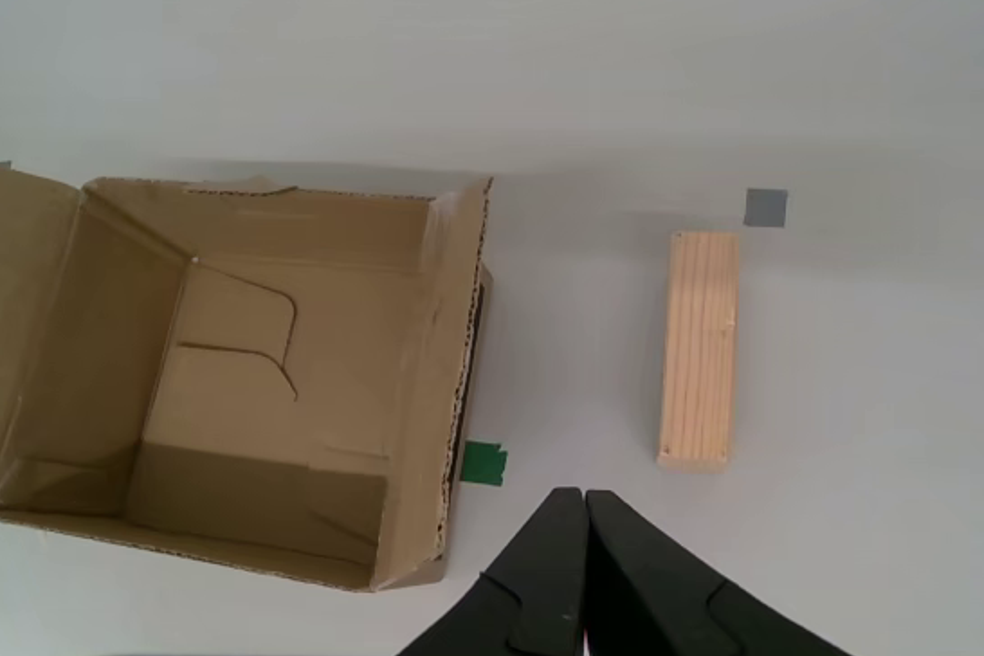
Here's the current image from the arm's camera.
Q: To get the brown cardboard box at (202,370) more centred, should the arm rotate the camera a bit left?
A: yes
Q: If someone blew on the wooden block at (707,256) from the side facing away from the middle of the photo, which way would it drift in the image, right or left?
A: left
